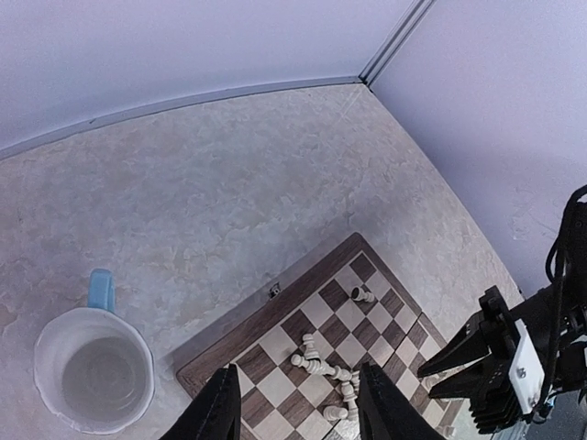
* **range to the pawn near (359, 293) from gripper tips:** 0.280 m
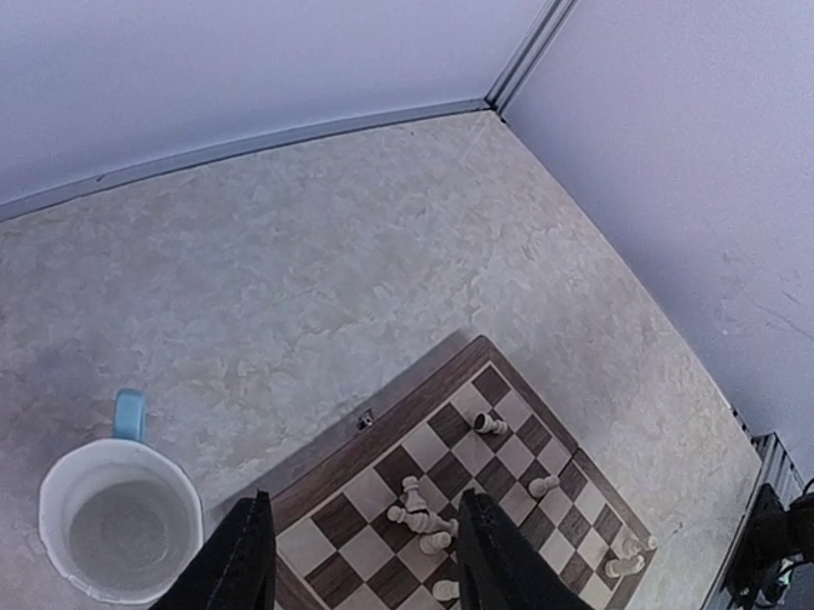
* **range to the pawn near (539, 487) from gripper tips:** 0.344 m
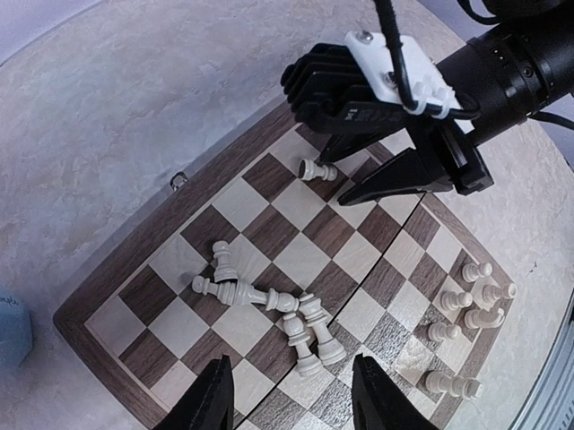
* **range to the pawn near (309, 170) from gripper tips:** 0.159 m
